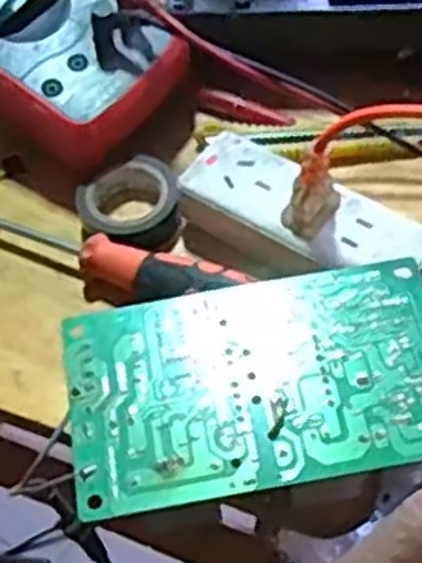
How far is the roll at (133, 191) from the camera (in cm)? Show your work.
Endpoints: (75, 203), (179, 203)
Physical size: about 5.1 cm
Apparent size = 179 - 75 = 104 px
Focal length: about 920 px
Distance from the camera = focal length * physical size / apparent size = 920 * 5.1 / 104 = 45.1 cm
